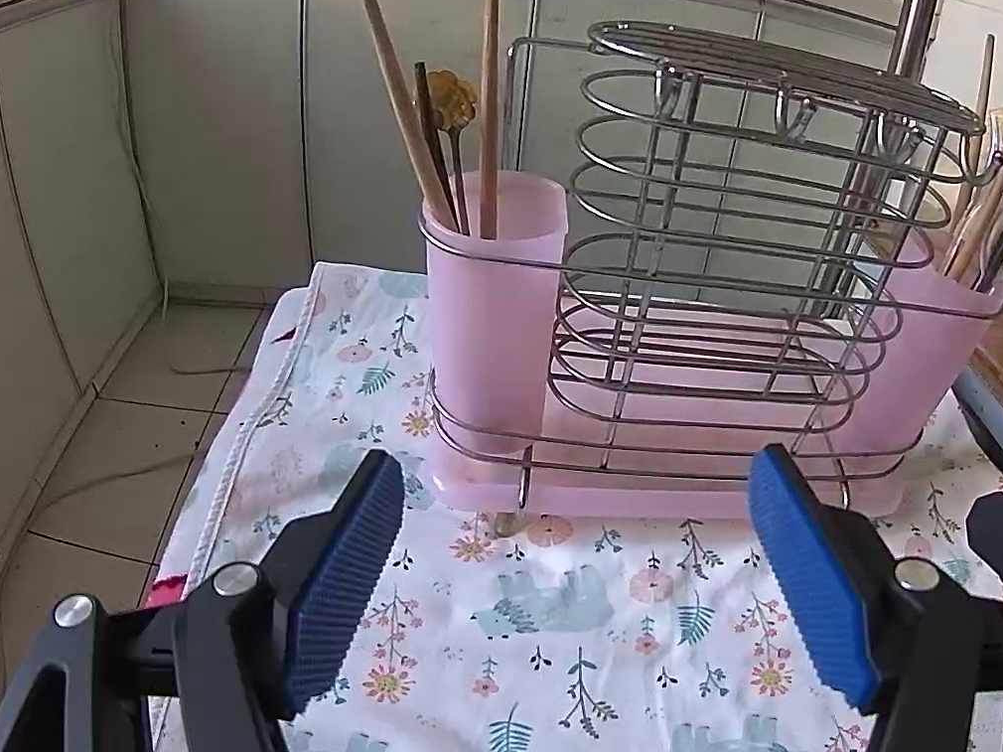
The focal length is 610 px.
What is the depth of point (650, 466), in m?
0.304
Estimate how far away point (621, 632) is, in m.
0.259
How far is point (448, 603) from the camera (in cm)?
26.0
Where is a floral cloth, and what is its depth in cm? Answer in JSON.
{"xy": [565, 701], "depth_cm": 22.9}
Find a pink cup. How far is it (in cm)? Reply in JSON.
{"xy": [494, 316], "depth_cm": 24.3}
